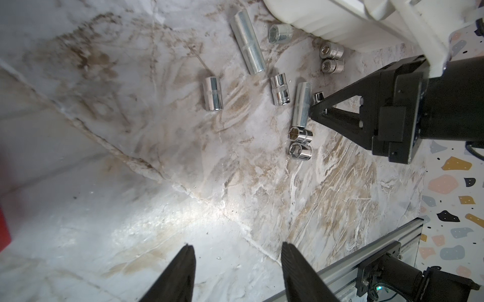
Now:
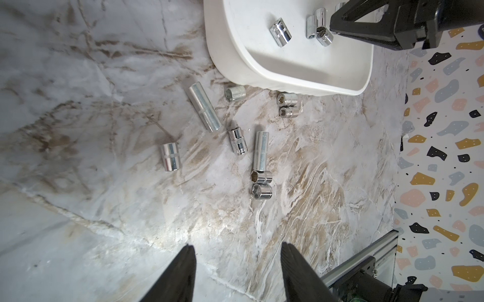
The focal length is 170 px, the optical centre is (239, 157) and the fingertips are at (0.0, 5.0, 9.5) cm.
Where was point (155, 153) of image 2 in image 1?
[196, 91]
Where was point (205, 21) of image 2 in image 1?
out of view
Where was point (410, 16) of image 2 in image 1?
out of view
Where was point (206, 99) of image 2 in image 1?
[252, 32]
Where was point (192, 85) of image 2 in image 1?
[238, 13]
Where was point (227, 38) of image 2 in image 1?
out of view
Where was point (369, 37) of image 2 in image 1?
out of view
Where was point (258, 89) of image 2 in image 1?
[301, 35]
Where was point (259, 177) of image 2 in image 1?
[298, 135]
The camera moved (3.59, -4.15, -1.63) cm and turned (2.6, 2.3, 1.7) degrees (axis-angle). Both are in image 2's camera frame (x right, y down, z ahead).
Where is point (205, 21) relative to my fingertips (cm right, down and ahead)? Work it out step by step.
Same point in image 1: out of view, so can't triangulate
Estimated depth ≈ 16.5 cm
Right of the camera ≈ -3.3 cm
Down from the camera ≈ -12.4 cm
Offset = (right, down, depth) - fingertips = (-3.3, -12.4, 16.5) - (0.0, 5.0, 9.5) = (-3.3, -17.4, 7.0) cm
Between the fingers? no
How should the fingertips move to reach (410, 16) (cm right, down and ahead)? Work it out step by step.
Same point in image 1: out of view, so can't triangulate
Estimated depth ≈ 14.7 cm
Right of the camera ≈ 14.8 cm
Down from the camera ≈ -11.4 cm
Offset = (right, down, depth) - fingertips = (14.8, -11.4, 14.7) - (0.0, 5.0, 9.5) = (14.8, -16.4, 5.2) cm
Between the fingers? no
